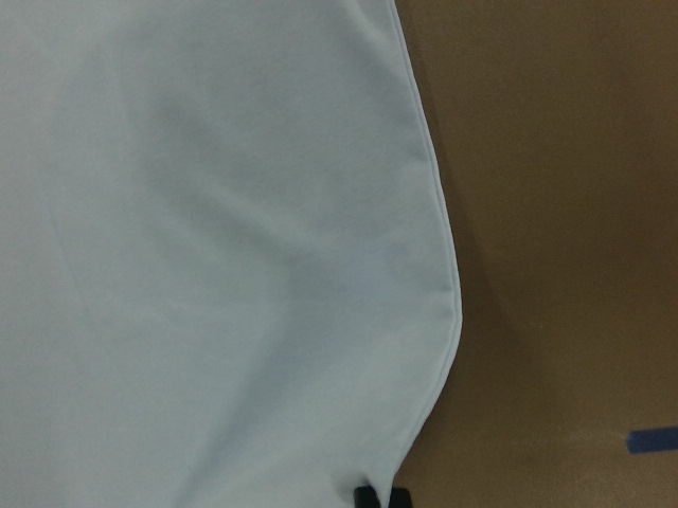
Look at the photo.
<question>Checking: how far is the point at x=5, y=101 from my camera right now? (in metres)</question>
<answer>0.256 m</answer>
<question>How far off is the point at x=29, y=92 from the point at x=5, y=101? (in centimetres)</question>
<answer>1.5 cm</answer>
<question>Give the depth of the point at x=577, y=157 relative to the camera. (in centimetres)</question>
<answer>21.2 cm</answer>
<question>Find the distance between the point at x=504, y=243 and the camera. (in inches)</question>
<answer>8.6 in</answer>
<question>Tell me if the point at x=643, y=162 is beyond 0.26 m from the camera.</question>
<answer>no</answer>
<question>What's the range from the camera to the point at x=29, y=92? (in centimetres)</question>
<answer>25.3 cm</answer>
